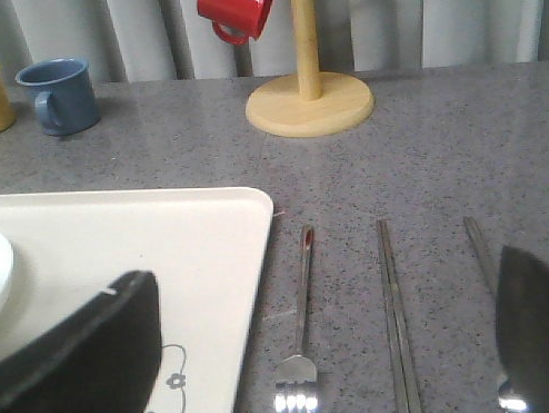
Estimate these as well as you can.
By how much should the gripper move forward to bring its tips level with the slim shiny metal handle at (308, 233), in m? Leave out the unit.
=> 0.297
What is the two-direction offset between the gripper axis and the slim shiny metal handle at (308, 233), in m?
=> left 0.016, down 0.144
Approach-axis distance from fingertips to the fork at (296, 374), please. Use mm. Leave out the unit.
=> 169
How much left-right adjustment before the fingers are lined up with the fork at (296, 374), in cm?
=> left 2.0
